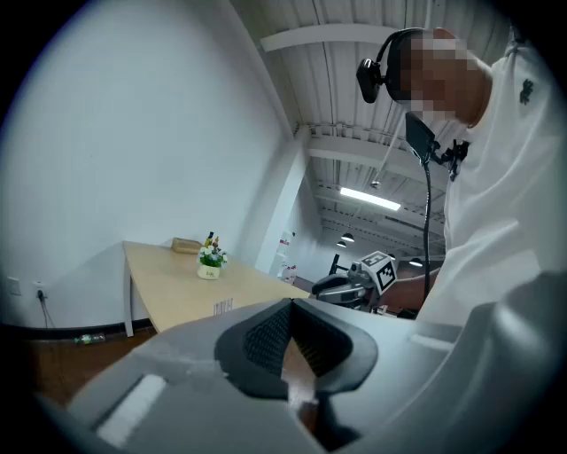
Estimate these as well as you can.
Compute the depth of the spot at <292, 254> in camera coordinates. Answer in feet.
12.5
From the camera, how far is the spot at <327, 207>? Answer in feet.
15.3
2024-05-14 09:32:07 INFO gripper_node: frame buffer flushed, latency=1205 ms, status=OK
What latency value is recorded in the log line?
1205 ms
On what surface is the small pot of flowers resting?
It is resting on a light wood-coloured table.
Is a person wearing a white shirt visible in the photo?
Yes, a person in a white shirt is visible on the right side.
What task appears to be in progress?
Recording a demonstration with hand-held grippers
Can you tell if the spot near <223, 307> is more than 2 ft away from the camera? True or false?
False.
